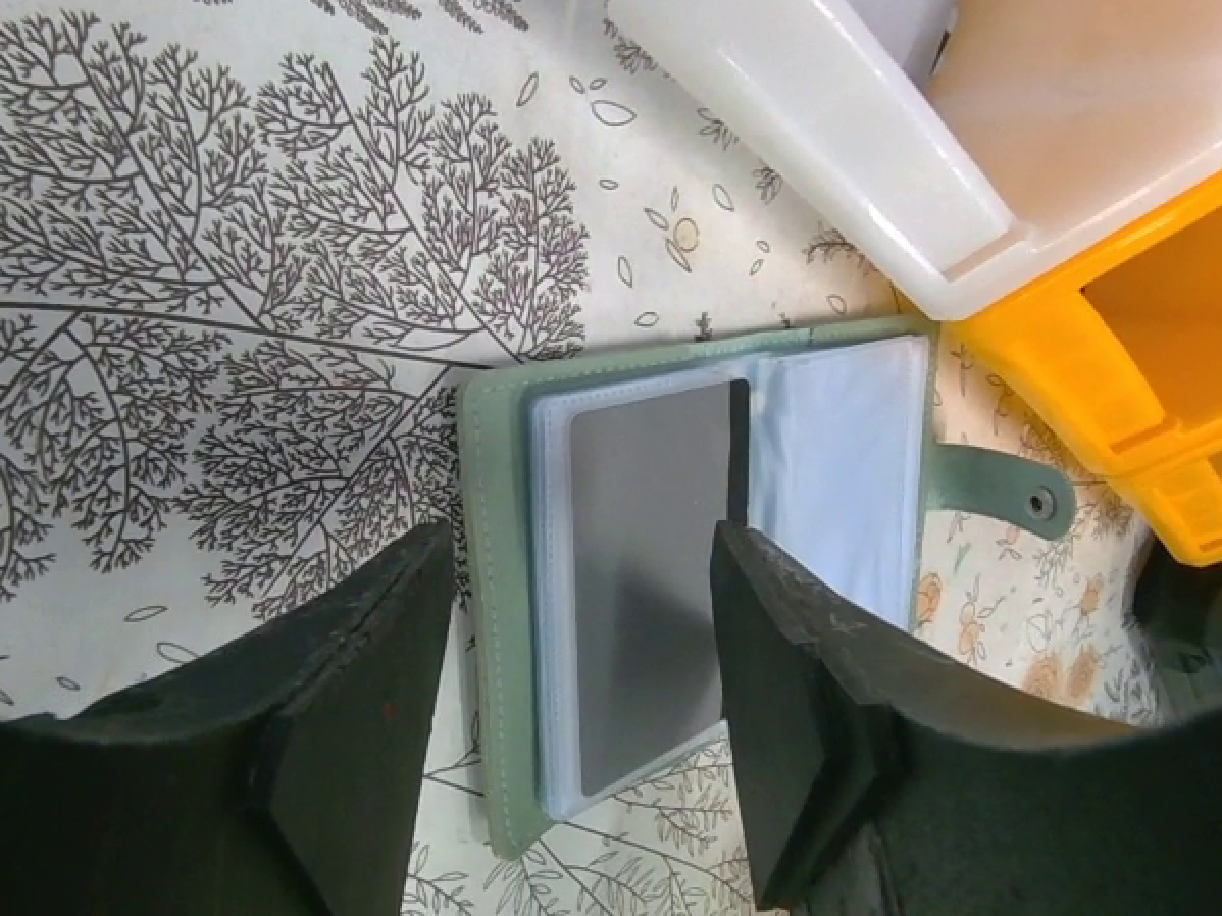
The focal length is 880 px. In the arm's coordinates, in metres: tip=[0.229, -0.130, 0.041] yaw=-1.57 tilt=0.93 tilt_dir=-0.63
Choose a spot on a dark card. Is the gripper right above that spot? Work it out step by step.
Dark card: pixel (649, 570)
Going straight down, the gripper lands at: (504, 515)
Error right in the picture ≈ 0.035 m
Error up in the picture ≈ -0.018 m
Picture right, in the arm's axes = (cos(yaw), sin(yaw)) = (cos(-1.57), sin(-1.57)) = (0.001, -1.000)
Picture up, in the arm's axes = (-sin(yaw), cos(yaw)) = (1.000, 0.001)
Move = error right × picture right + error up × picture up = 0.035 × (0.001, -1.000) + (-0.018) × (1.000, 0.001) = (-0.018, -0.035) m
Target = tip + move = (0.229, -0.130) + (-0.018, -0.035) = (0.211, -0.165) m
Length of the move = √((-0.018)² + (-0.035)²) = 0.039 m
Lined up (within 0.02 m)? 0.039 ≥ 0.02, so no
